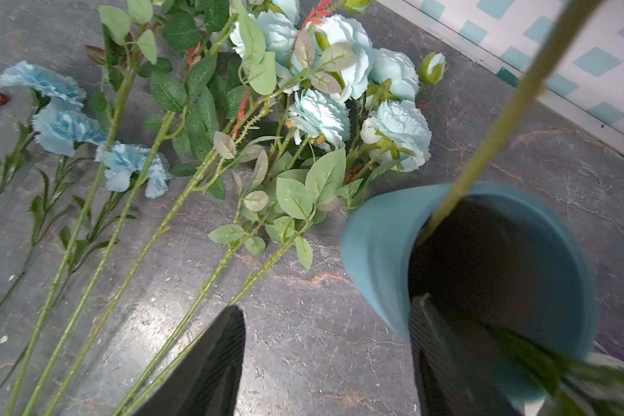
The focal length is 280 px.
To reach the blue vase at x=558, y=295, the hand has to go right.
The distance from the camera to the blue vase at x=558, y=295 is 0.114 metres.
